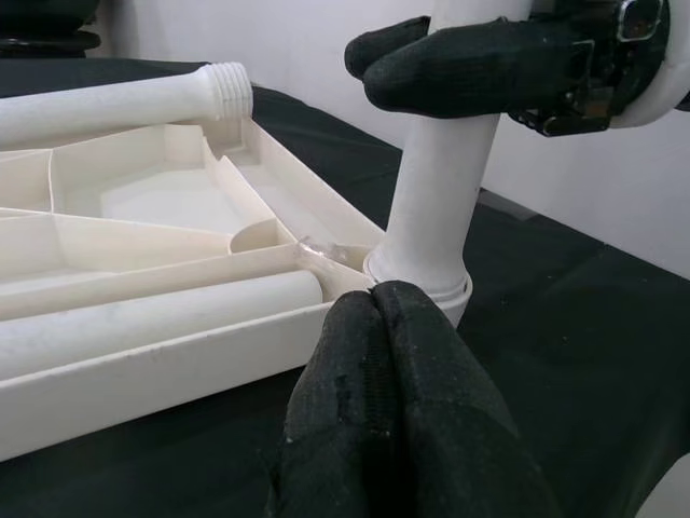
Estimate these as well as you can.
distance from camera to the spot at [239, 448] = 18 cm
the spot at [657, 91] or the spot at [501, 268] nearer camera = the spot at [657, 91]
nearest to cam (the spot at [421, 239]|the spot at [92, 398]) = the spot at [92, 398]
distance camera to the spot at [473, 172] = 19 cm
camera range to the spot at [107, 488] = 16 cm
